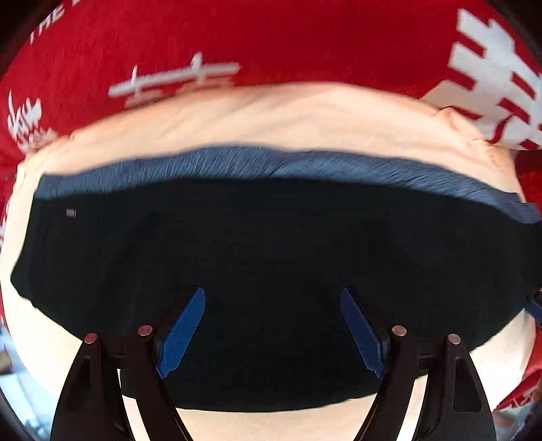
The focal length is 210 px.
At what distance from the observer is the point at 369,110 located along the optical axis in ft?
0.636

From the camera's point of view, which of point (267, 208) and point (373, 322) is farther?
point (267, 208)

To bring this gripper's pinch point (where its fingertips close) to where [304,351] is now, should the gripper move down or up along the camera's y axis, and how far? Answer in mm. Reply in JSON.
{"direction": "down", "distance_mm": 55}

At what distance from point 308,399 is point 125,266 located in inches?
7.73

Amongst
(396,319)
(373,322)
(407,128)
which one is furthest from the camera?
(407,128)

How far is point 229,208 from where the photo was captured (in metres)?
0.172

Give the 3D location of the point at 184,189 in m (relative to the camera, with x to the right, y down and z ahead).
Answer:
(-0.082, -0.039, 0.182)

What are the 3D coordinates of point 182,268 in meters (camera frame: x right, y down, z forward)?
(-0.074, 0.031, 0.159)

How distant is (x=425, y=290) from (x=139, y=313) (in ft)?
0.831

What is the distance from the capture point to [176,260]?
162 millimetres

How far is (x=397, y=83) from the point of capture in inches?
6.69

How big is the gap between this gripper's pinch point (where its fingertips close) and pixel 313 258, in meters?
0.043

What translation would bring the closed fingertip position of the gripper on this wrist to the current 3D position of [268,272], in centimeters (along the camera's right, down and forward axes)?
(-0.2, -0.4, 2.4)

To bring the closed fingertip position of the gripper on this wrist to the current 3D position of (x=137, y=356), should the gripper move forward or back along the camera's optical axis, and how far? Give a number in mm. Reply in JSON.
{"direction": "back", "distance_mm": 76}

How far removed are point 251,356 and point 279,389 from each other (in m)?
0.035

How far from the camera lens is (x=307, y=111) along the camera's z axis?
20.1 cm

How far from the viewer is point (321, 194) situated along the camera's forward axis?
17.1 cm

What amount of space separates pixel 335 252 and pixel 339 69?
194 mm

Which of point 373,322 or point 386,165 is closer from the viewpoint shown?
point 373,322

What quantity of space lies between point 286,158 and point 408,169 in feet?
0.421

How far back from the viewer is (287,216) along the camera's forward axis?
0.167 m

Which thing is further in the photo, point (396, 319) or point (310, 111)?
point (310, 111)

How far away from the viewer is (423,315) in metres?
0.135

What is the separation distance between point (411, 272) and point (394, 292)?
0.025m

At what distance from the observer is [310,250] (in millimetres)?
158

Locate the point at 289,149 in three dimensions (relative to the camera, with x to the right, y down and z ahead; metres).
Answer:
(0.017, -0.078, 0.189)

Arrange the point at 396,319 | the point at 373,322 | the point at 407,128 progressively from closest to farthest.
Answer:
1. the point at 373,322
2. the point at 396,319
3. the point at 407,128
